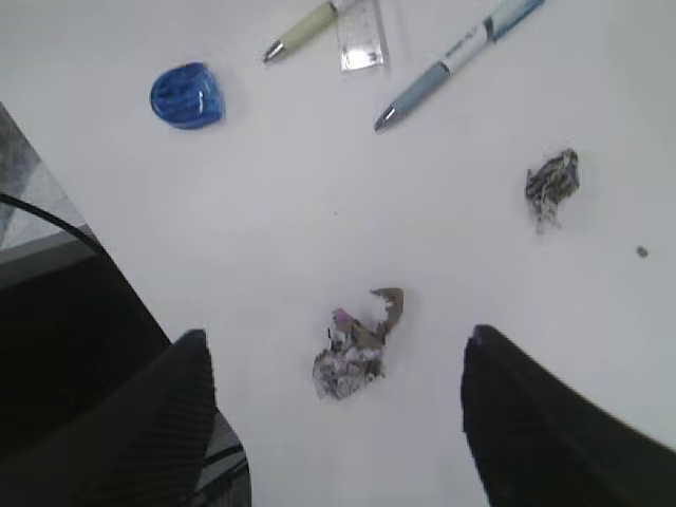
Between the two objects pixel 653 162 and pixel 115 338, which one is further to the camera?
pixel 115 338

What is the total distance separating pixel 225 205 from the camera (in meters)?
0.333

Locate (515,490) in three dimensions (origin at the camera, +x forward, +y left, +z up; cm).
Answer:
(9.1, -3.1, -4.5)

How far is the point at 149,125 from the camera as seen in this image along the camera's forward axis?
343 millimetres

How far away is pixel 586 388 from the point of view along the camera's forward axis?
30.1cm

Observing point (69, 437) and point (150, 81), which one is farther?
point (150, 81)

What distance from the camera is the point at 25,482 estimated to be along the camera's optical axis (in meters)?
0.064

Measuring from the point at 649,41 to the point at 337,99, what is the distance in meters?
0.189

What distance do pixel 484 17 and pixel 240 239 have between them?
206 millimetres

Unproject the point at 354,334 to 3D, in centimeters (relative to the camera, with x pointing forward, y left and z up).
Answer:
(29.4, -0.8, -5.7)

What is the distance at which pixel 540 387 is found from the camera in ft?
0.293

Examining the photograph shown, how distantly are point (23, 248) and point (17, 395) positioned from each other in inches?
13.33

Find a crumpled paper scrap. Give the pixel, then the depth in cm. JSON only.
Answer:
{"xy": [358, 350], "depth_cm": 29.7}

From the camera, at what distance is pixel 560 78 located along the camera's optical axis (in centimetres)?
31.6

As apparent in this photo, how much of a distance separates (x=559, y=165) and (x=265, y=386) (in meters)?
0.220

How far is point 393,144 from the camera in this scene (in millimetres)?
323

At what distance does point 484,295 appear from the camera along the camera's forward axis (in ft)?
1.018

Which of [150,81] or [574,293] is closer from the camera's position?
[574,293]
